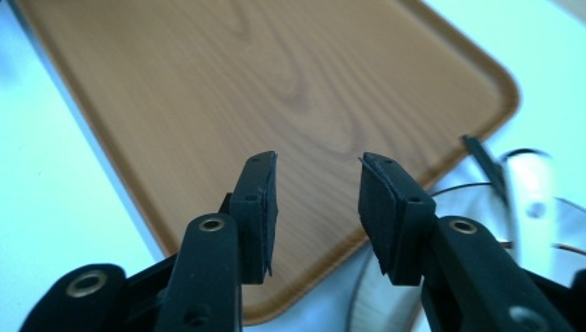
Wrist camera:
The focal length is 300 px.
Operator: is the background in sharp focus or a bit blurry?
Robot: a bit blurry
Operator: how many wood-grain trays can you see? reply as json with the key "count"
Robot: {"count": 1}
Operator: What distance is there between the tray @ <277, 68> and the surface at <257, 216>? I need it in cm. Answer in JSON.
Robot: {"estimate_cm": 16.8}
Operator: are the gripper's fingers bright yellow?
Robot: no, they're black
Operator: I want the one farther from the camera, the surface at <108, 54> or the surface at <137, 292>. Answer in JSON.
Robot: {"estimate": "surface at <108, 54>"}
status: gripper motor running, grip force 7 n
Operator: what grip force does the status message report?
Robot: the reported grip force is 7 n.
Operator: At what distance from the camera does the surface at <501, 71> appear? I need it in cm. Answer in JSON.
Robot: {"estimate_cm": 22.6}
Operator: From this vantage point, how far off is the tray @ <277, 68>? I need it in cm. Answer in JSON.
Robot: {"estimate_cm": 22.0}
